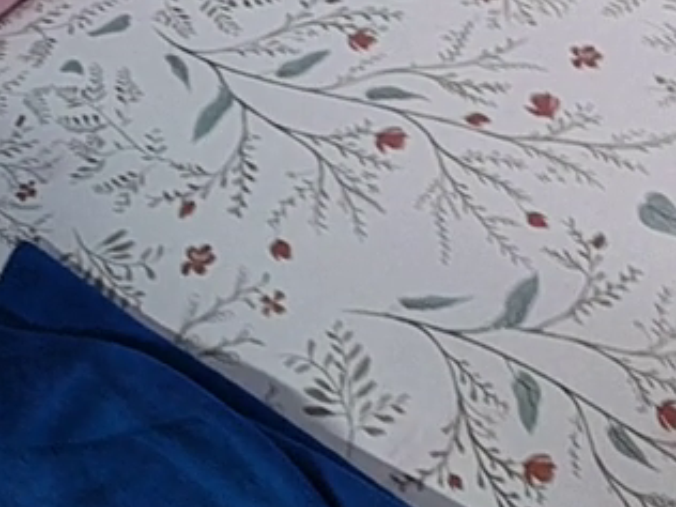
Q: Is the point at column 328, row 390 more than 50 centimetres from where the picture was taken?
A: No.
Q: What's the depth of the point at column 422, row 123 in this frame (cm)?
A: Roughly 34.0 centimetres.
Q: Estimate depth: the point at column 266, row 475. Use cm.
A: Roughly 24.2 centimetres.
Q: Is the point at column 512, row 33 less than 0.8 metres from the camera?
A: Yes.
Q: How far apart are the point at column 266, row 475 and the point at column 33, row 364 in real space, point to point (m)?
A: Roughly 0.122 metres.
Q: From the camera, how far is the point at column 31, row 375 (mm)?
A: Roughly 289 millimetres.
